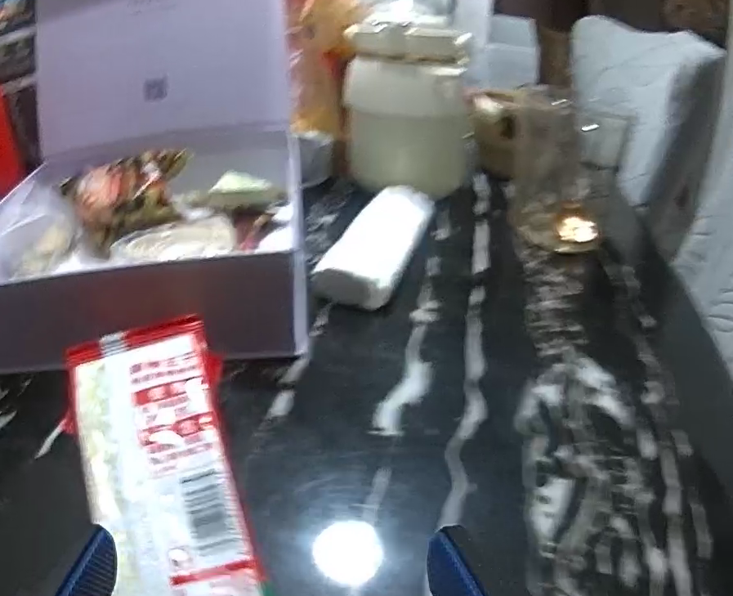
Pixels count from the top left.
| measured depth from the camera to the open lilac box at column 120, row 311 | 22 centimeters |
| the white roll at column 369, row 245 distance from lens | 30 centimeters |
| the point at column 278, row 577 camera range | 15 centimeters |
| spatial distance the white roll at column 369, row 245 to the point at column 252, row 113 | 18 centimeters |
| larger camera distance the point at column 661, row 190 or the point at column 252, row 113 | the point at column 661, row 190 |
